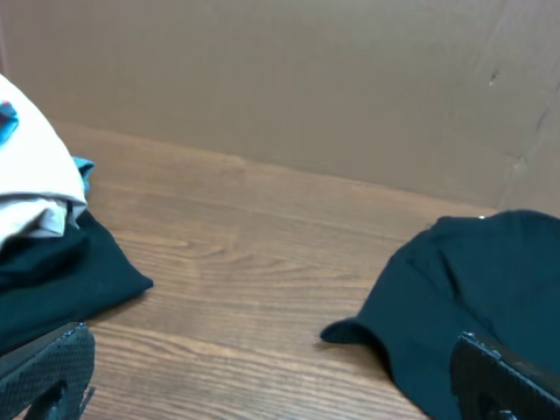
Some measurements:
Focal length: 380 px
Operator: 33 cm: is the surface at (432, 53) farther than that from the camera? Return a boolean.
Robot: true
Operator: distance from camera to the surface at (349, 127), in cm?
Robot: Estimated at 59.1 cm.
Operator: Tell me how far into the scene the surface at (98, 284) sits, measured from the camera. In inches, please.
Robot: 11.5 in.
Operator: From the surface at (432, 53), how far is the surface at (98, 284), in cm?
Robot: Best guess: 51.5 cm.
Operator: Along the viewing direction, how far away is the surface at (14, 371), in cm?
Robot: Roughly 6.7 cm from the viewpoint.
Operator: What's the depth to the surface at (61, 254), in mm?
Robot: Its depth is about 271 mm.
